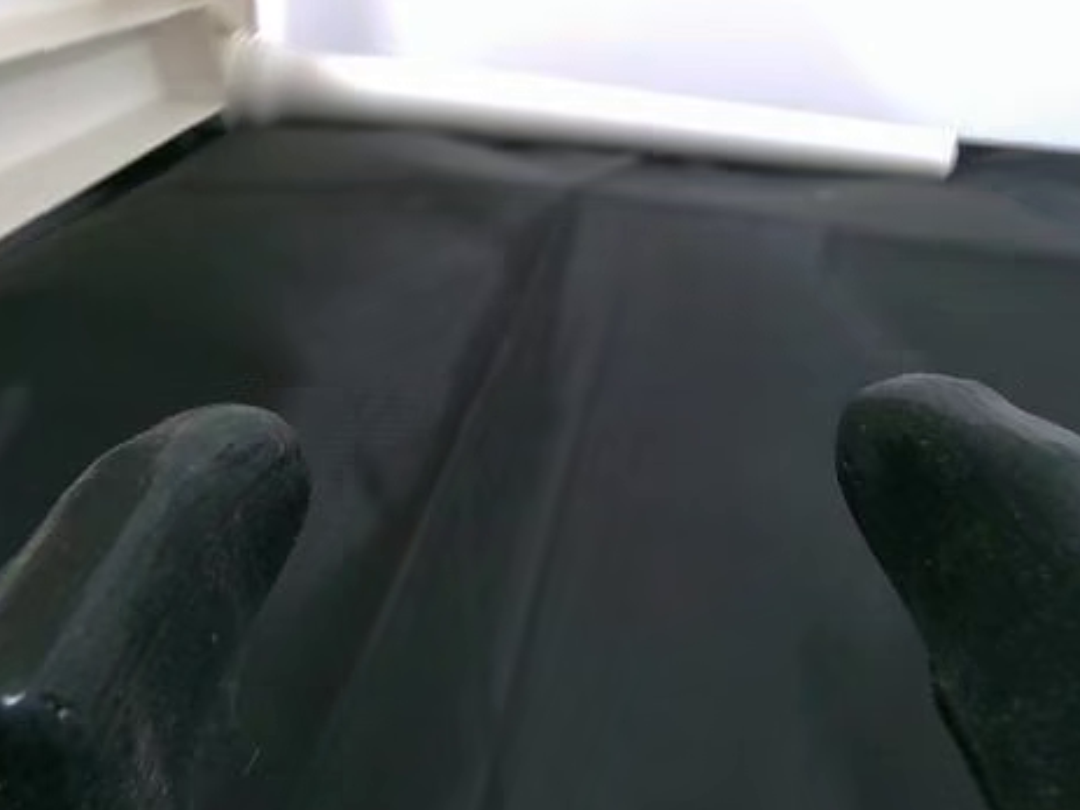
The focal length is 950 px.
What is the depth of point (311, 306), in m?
0.271
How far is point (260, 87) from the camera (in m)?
0.524
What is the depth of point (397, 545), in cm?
17.2
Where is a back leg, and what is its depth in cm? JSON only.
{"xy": [609, 115], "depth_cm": 53.5}
